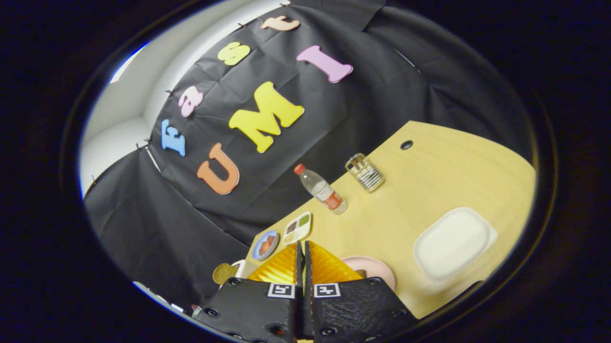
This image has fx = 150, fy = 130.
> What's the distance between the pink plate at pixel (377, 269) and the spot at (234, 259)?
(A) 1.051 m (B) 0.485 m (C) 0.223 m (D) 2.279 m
(A) 1.051 m
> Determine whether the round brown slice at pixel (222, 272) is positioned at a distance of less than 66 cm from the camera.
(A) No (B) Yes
(B) Yes
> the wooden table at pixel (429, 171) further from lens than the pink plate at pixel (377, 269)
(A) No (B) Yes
(B) Yes
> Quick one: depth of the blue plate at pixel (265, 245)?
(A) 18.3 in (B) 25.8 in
(B) 25.8 in
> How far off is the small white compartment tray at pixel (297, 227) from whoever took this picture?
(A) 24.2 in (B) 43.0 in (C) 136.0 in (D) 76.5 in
(A) 24.2 in
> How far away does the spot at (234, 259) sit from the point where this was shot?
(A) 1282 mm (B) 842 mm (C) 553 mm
(B) 842 mm
